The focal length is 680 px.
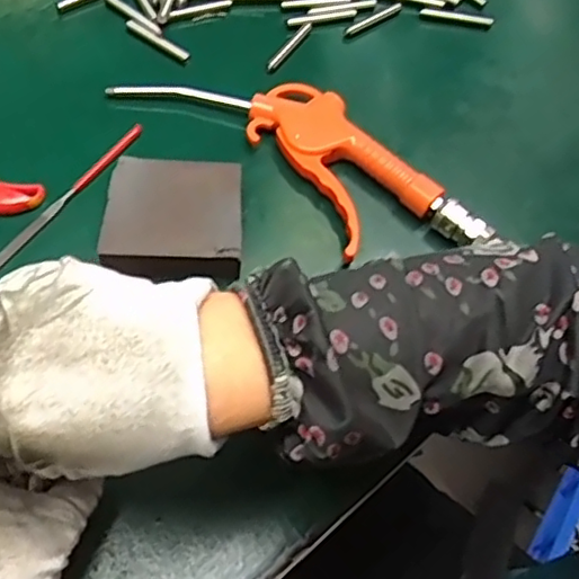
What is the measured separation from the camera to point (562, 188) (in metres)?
0.481

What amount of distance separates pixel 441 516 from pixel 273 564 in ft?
0.747

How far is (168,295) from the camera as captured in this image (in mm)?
261

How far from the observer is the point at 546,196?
0.478 metres

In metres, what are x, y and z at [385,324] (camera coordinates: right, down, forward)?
(0.036, 0.013, 0.261)

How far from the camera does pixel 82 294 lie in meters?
0.255

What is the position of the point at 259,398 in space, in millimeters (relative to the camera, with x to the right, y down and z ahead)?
(-11, 38, 249)

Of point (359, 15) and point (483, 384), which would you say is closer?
point (483, 384)

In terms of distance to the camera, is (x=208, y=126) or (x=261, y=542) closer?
(x=261, y=542)

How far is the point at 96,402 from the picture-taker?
234mm

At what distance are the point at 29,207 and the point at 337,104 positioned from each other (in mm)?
213

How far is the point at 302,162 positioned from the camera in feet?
1.436

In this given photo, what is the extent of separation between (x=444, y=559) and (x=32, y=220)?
0.375 meters

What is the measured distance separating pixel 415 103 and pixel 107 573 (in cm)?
37.5

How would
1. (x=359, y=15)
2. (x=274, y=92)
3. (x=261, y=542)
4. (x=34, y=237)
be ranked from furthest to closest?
(x=359, y=15) → (x=274, y=92) → (x=34, y=237) → (x=261, y=542)

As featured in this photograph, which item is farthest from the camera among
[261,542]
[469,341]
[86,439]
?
[261,542]

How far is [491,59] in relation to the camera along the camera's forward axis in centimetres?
52.6

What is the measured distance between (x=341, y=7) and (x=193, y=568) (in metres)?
0.411

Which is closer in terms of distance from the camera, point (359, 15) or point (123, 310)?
point (123, 310)

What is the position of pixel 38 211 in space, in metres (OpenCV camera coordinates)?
(-0.157, -0.049, 0.415)

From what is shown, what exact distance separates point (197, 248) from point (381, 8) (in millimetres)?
285

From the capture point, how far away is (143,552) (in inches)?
13.24

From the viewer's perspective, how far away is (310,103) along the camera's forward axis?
0.458m
